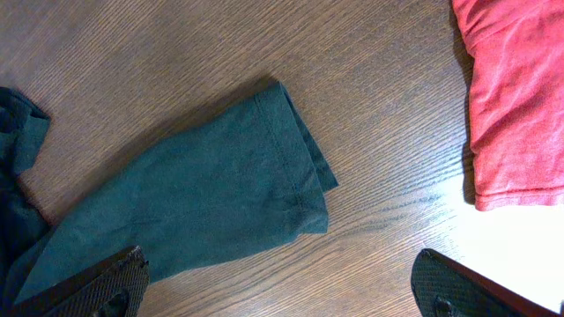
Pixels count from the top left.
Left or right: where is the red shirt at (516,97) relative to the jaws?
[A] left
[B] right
B
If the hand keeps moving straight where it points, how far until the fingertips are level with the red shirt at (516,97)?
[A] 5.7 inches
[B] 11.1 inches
A
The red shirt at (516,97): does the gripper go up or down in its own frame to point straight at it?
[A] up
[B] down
A
